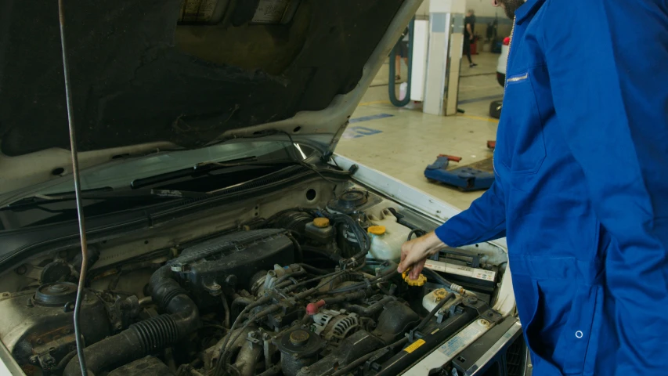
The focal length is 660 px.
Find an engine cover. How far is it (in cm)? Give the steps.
Pixel: (233, 258)
Endpoints: (174, 271), (291, 243)
Size in the image = √((291 - 174)² + (271 - 243)²) = 120 px
Physical size ≈ 34.7 cm
Distance = focal length · physical size / size in the image = 660 · 34.7 / 120 = 190.9 cm
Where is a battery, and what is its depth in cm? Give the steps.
Pixel: (463, 273)
Endpoints: (424, 263), (496, 281)
Size in the image = √((496 - 424)² + (281 - 263)²) = 74 px
Physical size ≈ 22.0 cm
Distance = focal length · physical size / size in the image = 660 · 22.0 / 74 = 196.2 cm
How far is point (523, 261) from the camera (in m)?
1.47
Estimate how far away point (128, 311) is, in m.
1.74
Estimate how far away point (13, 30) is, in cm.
140.5
